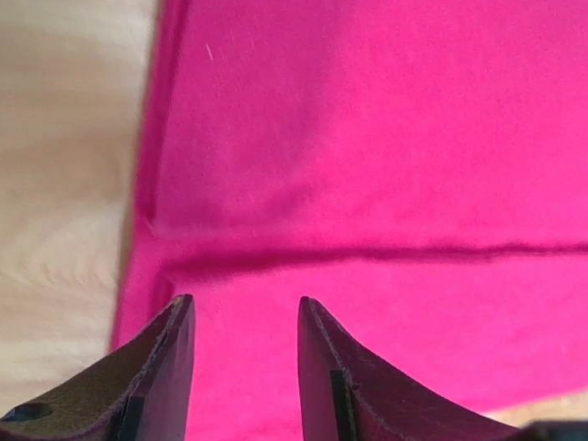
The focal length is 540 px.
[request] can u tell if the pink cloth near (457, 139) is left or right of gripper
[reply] right
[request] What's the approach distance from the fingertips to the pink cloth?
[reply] ~88 millimeters
